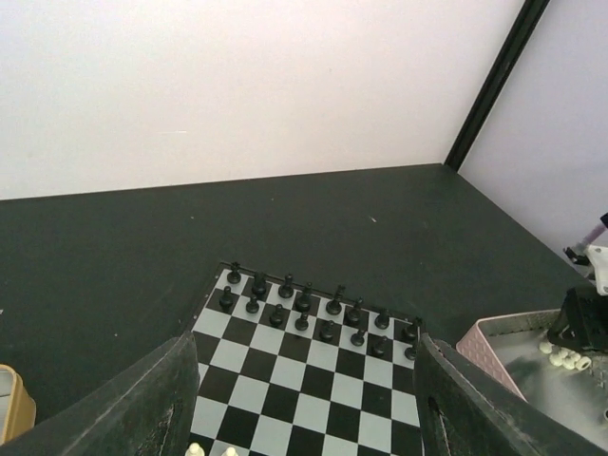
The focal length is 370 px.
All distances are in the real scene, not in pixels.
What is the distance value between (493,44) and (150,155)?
0.674 meters

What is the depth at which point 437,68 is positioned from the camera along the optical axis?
0.706 m

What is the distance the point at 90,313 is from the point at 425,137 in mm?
714

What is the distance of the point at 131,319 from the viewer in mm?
408

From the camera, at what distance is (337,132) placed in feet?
2.323

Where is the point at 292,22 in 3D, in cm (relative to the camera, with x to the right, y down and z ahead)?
(-1.9, -30.1, 53.6)

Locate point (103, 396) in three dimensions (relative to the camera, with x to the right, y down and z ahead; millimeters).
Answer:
(-34, 28, 62)

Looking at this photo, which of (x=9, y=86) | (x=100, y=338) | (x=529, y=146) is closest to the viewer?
(x=100, y=338)

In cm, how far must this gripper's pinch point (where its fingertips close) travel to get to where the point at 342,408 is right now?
30.4

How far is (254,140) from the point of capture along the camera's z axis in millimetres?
640

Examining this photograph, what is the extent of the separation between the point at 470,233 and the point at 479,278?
0.395 feet

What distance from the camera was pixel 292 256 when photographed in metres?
0.532

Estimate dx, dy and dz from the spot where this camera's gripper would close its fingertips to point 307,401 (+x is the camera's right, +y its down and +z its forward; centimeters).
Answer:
(0.1, 13.4, 26.6)

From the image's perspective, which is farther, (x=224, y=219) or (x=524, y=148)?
(x=524, y=148)

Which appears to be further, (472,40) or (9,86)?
(472,40)

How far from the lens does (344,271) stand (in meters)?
0.529

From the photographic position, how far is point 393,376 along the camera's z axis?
401mm

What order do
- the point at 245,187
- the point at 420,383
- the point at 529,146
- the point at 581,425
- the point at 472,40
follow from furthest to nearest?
the point at 529,146 → the point at 472,40 → the point at 245,187 → the point at 581,425 → the point at 420,383

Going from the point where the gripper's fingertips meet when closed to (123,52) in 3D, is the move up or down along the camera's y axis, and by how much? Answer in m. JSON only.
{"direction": "up", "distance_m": 0.261}

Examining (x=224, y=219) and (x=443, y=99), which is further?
(x=443, y=99)

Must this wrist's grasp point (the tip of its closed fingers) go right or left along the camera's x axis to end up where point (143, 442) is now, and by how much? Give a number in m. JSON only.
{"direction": "left", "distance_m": 0.032}

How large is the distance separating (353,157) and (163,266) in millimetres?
451

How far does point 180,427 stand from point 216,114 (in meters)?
0.557

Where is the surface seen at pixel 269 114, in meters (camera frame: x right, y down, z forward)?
(-0.060, -0.193, 0.621)

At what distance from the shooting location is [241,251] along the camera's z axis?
52.1 cm

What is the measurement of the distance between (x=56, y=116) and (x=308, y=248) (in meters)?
0.384

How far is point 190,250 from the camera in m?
0.503
